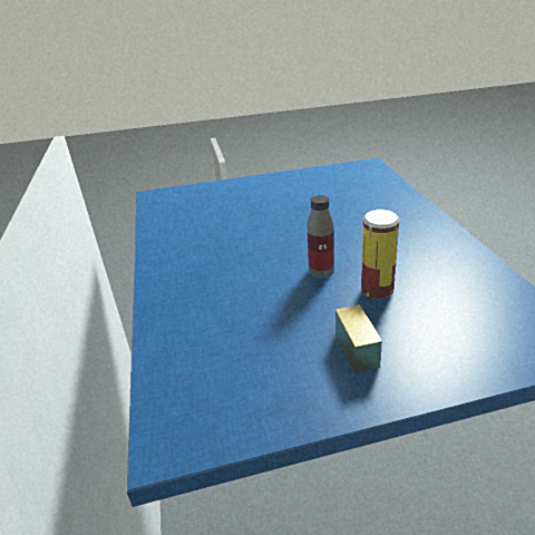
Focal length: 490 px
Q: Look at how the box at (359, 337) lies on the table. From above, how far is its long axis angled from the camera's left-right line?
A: 79 deg
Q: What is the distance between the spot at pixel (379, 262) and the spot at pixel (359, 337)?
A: 14.7cm
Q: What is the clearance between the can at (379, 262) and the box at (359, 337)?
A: 7.7cm
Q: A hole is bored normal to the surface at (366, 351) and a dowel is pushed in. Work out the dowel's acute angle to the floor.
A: 0 deg
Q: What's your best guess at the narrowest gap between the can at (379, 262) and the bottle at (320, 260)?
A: 6.1cm
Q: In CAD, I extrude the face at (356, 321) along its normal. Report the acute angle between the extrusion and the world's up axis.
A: 0 deg
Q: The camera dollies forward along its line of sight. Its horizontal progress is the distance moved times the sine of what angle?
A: 58 deg
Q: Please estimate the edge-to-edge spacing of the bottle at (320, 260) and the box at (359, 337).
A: 14.6cm
